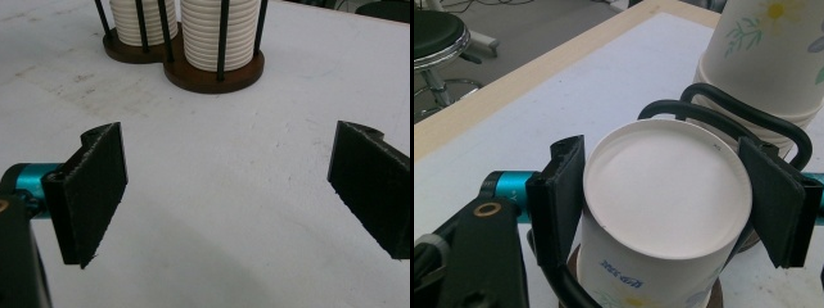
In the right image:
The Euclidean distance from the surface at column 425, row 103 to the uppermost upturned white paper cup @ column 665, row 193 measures 136.3 centimetres.
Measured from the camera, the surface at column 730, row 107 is 12.7 centimetres away.
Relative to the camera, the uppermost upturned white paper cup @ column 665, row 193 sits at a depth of 8.9 centimetres.
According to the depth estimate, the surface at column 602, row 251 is 8.6 centimetres from the camera.
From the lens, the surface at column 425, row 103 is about 116.9 centimetres away.
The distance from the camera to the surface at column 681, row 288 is 8.3 centimetres.
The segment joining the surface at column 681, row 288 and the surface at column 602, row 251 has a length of 2.6 centimetres.
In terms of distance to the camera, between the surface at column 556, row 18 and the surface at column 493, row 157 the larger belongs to the surface at column 556, row 18.
